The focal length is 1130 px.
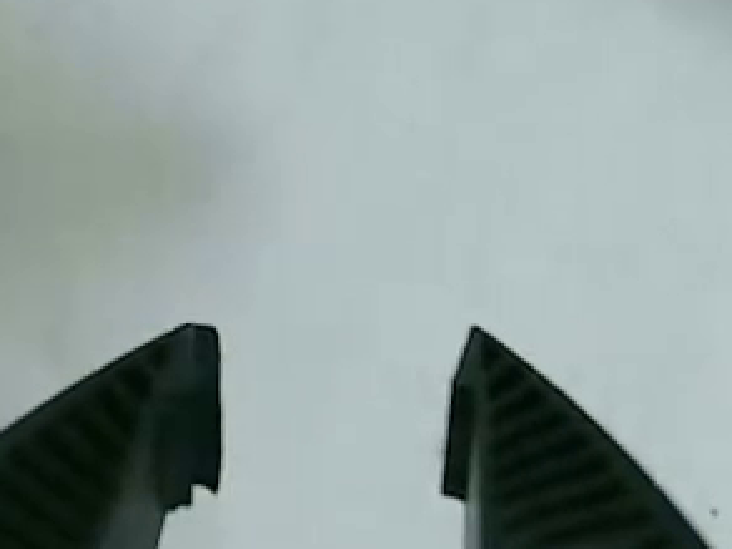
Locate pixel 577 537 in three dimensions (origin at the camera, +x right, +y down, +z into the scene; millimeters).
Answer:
(18, 22, 99)

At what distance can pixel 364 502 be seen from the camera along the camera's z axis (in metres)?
0.168

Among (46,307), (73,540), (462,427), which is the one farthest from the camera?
(46,307)

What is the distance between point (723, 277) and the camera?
0.599 ft

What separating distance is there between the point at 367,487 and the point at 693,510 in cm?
5.2

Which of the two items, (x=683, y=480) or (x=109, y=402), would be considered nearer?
(x=109, y=402)

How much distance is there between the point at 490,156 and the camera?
0.567 ft

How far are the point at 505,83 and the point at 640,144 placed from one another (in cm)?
2.4

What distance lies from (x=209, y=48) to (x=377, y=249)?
39 millimetres

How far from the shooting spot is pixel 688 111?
0.594ft

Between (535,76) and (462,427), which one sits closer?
(462,427)

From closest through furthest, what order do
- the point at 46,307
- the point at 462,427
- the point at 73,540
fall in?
the point at 73,540 < the point at 462,427 < the point at 46,307

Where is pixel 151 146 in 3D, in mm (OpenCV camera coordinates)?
(-31, -18, 160)

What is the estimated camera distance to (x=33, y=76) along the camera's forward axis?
0.155 m

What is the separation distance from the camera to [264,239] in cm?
16.4

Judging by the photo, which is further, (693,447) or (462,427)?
(693,447)

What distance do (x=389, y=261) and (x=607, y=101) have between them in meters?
0.043

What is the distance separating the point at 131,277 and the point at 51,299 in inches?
0.46

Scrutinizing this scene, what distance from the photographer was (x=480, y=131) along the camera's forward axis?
0.172 metres

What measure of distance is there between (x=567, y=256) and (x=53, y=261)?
77mm

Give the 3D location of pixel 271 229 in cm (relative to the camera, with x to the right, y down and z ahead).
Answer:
(-1.4, -0.7, 16.4)

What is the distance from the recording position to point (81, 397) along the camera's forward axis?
0.377ft

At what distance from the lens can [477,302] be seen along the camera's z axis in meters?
0.172
